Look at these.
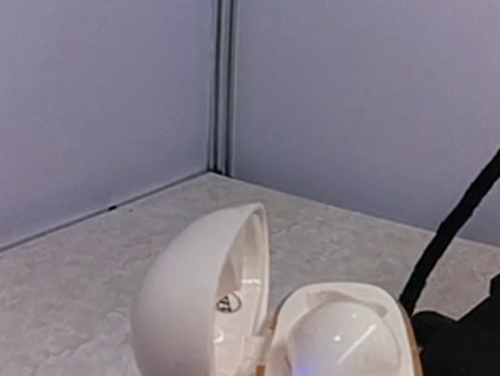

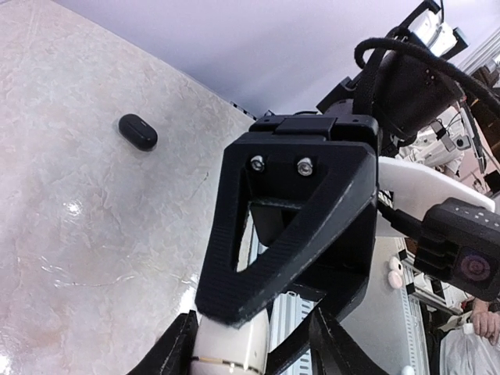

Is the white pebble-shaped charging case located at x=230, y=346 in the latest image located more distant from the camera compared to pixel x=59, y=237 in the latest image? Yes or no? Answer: no
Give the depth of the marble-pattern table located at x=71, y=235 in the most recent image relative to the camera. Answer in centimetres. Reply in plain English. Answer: The distance between the lens and the marble-pattern table located at x=71, y=235 in the most recent image is 25.5 cm.
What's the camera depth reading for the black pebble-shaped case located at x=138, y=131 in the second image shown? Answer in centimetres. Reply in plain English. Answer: In camera coordinates, the black pebble-shaped case located at x=138, y=131 in the second image shown has a depth of 37.0 cm.
